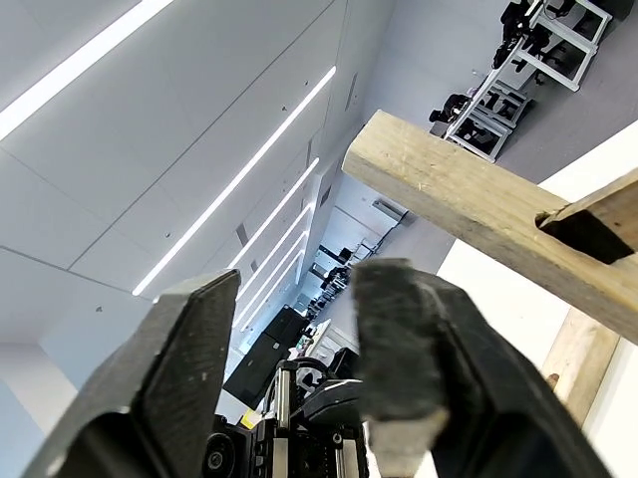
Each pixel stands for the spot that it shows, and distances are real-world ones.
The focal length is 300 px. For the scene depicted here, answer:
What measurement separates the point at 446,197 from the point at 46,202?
239.1cm

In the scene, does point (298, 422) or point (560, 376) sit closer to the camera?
point (298, 422)

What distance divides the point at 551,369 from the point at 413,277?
0.245 m

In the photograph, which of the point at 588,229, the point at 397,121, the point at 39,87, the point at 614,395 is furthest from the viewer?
the point at 39,87

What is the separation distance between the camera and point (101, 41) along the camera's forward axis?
1.548m

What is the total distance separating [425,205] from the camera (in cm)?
14.2

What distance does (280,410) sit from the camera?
0.588 ft

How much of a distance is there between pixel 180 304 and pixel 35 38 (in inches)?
79.73

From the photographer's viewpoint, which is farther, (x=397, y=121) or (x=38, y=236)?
(x=38, y=236)

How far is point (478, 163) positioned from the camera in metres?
0.142

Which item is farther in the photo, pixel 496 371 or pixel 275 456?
pixel 275 456

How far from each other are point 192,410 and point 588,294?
147 mm

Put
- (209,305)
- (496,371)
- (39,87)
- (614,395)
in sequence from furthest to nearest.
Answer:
(39,87), (614,395), (209,305), (496,371)

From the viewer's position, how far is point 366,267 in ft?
0.268

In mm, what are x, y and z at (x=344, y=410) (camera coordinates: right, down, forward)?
(15, 81, 162)

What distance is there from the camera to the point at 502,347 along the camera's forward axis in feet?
0.202

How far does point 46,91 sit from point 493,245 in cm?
209.6

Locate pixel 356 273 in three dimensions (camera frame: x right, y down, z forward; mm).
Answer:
(11, 4, 81)

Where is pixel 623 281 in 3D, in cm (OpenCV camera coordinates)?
(11.8, 0.9, 11.5)

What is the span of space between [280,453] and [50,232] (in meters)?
2.467

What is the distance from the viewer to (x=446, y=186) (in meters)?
0.137

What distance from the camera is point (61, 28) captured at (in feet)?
4.556

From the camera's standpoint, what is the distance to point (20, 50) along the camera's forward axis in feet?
4.272
